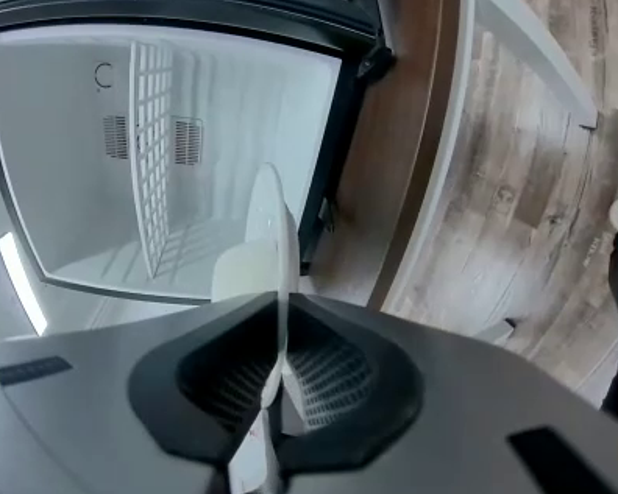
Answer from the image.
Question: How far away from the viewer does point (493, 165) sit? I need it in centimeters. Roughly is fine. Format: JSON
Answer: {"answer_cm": 73}

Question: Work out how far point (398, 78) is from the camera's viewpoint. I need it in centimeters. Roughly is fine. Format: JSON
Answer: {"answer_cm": 18}

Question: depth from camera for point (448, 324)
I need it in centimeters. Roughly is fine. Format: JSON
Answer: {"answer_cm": 98}

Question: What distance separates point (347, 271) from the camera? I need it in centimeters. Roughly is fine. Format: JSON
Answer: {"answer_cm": 29}

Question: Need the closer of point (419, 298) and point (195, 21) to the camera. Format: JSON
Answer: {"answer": "point (195, 21)"}

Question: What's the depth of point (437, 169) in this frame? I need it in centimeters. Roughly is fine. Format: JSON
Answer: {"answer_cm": 20}

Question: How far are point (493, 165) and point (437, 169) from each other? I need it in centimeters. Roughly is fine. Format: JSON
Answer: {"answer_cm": 81}

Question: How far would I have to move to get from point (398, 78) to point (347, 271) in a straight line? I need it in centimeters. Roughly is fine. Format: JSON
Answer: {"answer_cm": 22}

